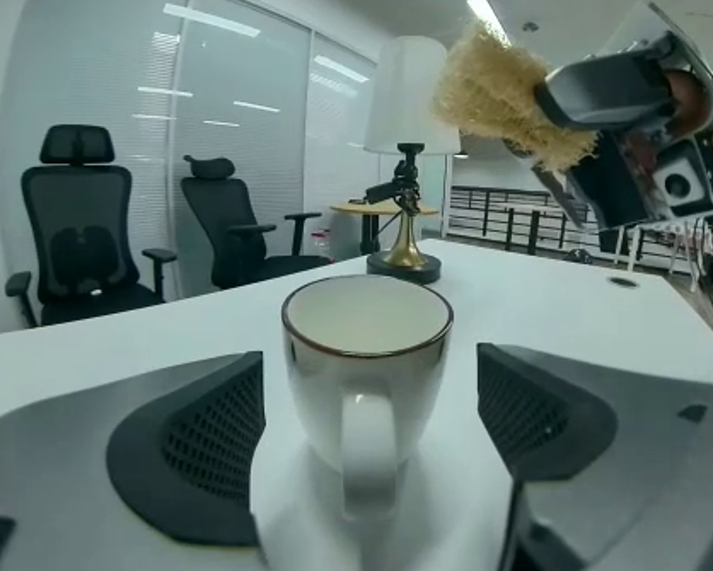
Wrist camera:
Q: what is distance between the cup at column 365, row 372 and the surface at column 556, row 132
I need it in cm. Digits only.
A: 13.2
Q: what depth is the cup at column 365, row 372 at
I need it in cm. Digits only.
A: 9.1
Q: How far does the surface at column 226, row 333 lie from the point of view of this shot, in cm? Digits only.
A: 26.4
Q: How long would a straight line from the surface at column 573, row 33 to the surface at column 232, row 17 be, in cm? Digits only.
A: 458.2
Q: How far away from the viewer does the surface at column 556, row 132 sit, in cm? Digits only.
A: 8.4
Q: How far does the camera sit from the surface at column 481, row 152, in cm? Digits only.
A: 450.9
Q: How far does the surface at column 481, row 152 sit from the surface at column 226, row 333, in cm? Digits only.
A: 577.3
